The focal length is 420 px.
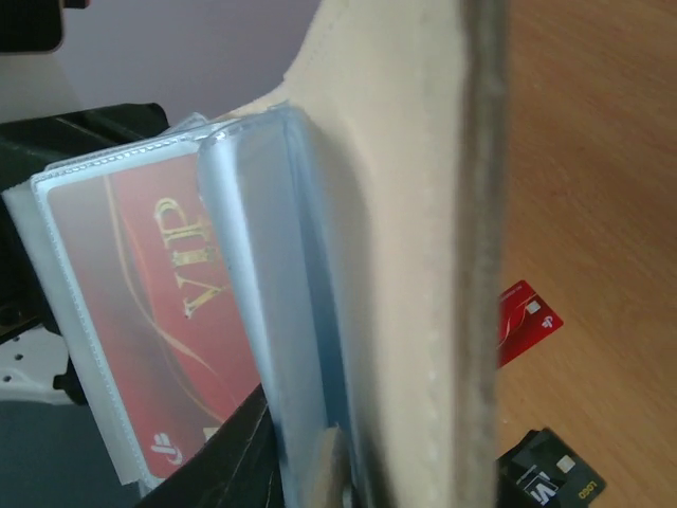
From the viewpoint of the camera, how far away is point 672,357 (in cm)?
32.4

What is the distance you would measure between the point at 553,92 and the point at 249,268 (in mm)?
500

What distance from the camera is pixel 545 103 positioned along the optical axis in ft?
1.502

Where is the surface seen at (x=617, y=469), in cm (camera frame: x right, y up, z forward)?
(21.2, -16.4, 31.0)

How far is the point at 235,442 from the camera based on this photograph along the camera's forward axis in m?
0.062

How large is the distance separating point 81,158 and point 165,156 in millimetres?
22

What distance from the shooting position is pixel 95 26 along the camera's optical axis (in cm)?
46.0

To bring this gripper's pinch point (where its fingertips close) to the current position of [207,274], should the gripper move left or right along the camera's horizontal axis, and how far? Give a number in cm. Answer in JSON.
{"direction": "left", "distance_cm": 3.2}

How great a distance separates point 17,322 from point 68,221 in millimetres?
59

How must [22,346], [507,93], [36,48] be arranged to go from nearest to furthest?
[36,48] → [22,346] → [507,93]

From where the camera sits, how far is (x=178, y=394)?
114mm

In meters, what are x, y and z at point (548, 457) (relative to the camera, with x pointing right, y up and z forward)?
(0.170, -0.165, 0.328)

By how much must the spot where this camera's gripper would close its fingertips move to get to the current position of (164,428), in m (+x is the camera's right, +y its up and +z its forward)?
(-0.049, -0.017, 0.023)

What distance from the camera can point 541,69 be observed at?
0.477 m

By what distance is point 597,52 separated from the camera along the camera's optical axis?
458mm

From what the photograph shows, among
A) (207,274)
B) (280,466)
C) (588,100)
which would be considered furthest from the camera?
(588,100)

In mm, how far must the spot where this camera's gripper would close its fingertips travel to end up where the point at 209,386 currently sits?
38

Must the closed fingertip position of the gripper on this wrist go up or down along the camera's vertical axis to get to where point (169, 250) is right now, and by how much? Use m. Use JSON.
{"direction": "up", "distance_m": 0.034}

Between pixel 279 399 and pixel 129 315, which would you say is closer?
pixel 279 399

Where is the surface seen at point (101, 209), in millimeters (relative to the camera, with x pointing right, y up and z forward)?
(-57, 10, 100)

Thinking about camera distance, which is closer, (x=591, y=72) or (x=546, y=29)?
(x=591, y=72)

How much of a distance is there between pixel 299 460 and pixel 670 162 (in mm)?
456

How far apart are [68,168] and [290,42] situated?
21.50 inches

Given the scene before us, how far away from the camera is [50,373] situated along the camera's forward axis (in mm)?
350

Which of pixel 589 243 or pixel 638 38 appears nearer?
pixel 589 243

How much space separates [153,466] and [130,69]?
0.520 m

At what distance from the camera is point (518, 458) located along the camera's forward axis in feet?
1.099
